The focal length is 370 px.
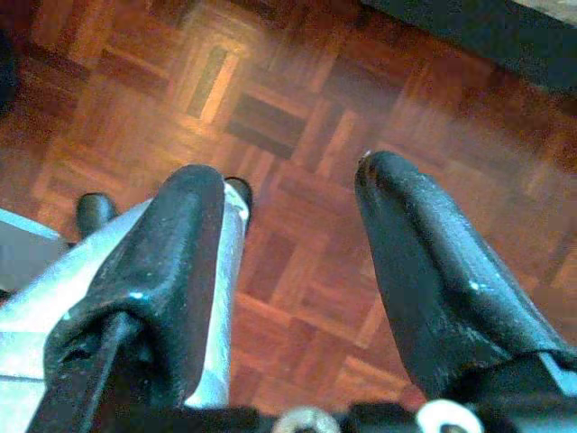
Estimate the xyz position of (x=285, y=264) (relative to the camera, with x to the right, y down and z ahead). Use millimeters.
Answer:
(-1, 99, 690)

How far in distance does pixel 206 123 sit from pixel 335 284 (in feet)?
1.257

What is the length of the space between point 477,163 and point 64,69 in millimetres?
766

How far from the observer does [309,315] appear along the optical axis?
707 mm

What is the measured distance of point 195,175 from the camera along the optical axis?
0.084 metres

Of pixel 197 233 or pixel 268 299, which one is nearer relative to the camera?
pixel 197 233

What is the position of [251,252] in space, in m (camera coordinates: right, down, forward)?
(-0.066, 0.075, 0.691)

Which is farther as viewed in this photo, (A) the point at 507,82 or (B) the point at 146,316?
(A) the point at 507,82

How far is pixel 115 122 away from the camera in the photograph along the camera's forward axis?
65.4cm

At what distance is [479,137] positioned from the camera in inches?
25.89

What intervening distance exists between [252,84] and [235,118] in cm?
6.7

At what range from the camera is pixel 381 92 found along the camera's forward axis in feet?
2.108

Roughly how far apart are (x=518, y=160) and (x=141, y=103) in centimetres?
69.5

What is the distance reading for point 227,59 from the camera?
2.098 feet

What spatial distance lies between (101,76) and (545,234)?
2.851 feet

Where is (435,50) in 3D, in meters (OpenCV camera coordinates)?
(0.265, -0.287, 0.637)

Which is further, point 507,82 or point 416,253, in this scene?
point 507,82

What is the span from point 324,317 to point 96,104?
576 millimetres

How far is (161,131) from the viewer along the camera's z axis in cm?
65.5

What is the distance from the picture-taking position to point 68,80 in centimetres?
64.8

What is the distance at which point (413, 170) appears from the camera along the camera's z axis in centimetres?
7.9
